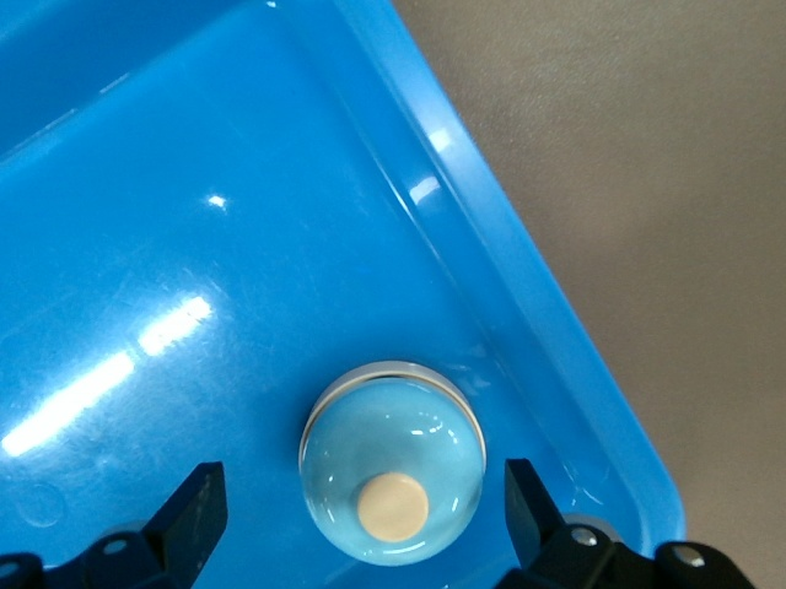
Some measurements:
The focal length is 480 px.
how far ahead along the gripper direction is the blue tray at [252, 203]
I need it in m.
Answer:
0.011m
Sideways distance, fingertips to the blue tray at [252, 203] (m)?
Answer:
left 0.039m
